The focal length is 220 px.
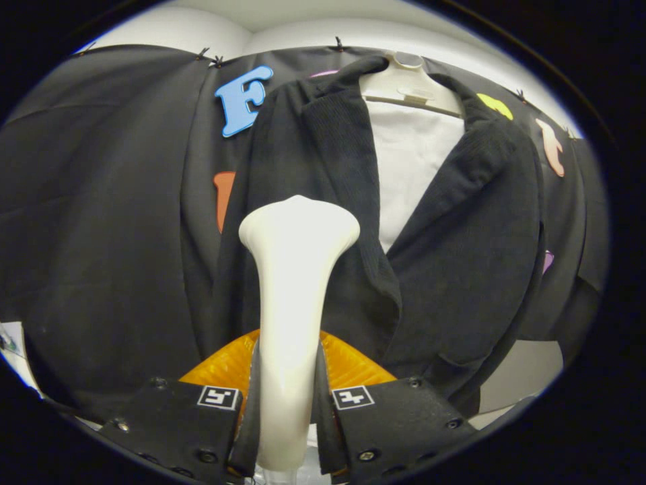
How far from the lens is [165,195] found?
0.577 meters

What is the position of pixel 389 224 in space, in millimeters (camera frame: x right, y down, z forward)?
(65, -20, 203)

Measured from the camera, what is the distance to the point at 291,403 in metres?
0.083

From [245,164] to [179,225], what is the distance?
0.582 meters

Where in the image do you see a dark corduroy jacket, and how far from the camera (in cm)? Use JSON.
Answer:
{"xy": [460, 256], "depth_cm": 17.9}

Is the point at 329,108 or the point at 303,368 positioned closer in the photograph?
the point at 303,368

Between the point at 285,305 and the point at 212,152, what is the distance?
76.8 centimetres

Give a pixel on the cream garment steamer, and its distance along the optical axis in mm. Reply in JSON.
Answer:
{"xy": [295, 283], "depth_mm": 123}

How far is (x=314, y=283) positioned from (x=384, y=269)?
0.292 feet

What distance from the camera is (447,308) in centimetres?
18.5

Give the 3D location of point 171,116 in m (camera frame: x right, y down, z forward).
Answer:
(-0.519, -0.534, 0.500)

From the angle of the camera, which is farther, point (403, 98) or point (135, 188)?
point (135, 188)

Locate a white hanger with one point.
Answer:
(410, 87)

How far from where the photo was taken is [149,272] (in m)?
0.560

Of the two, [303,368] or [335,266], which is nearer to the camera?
[303,368]

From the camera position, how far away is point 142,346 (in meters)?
0.534

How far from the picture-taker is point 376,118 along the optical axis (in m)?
0.195

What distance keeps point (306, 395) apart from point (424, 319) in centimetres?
15.1

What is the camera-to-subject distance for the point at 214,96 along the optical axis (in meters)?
0.614

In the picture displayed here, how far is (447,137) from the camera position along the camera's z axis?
17.0 cm
